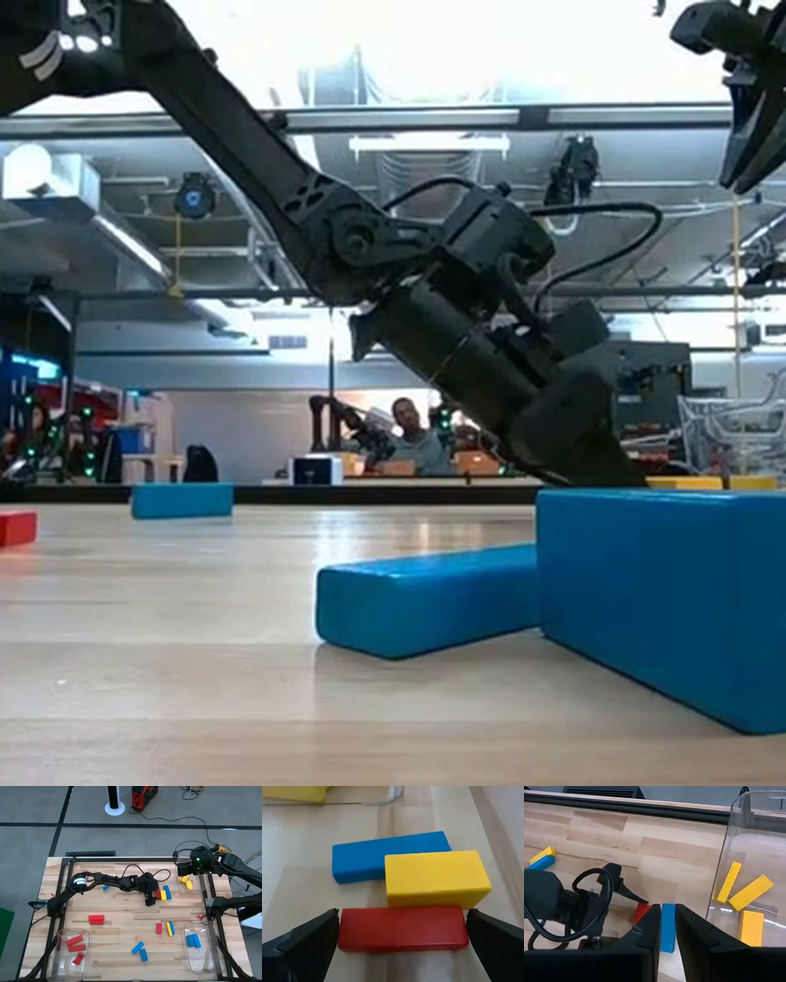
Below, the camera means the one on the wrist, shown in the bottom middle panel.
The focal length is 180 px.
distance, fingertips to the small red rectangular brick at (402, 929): 0.01 m
